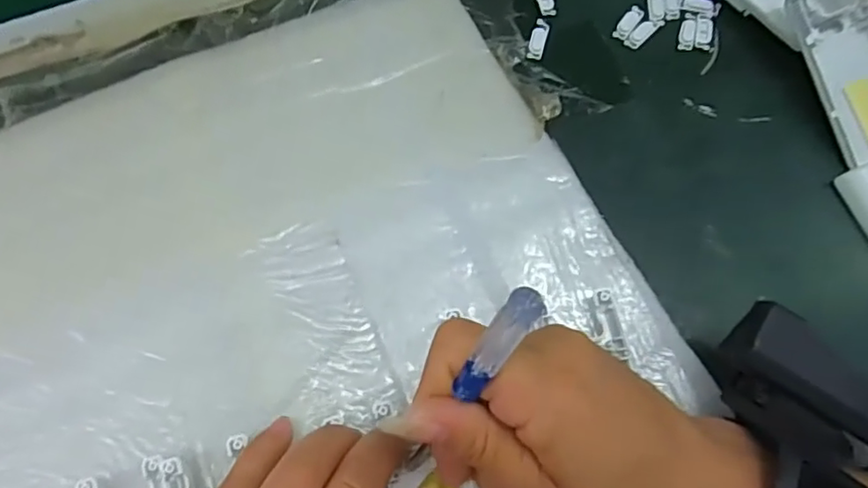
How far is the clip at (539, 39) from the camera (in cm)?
33.4
